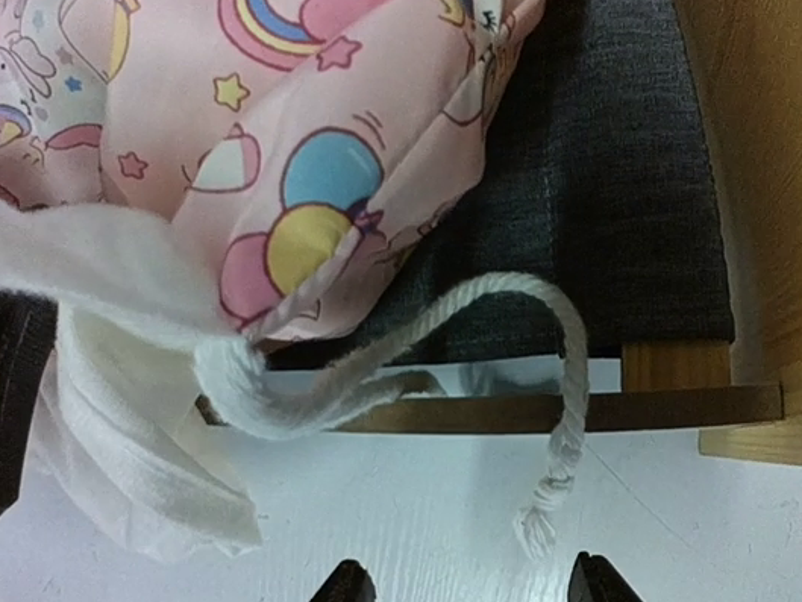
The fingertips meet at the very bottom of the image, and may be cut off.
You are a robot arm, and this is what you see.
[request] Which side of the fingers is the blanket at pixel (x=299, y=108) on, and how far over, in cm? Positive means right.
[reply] -2.3
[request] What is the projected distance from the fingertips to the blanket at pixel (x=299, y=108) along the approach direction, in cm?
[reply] 0.7
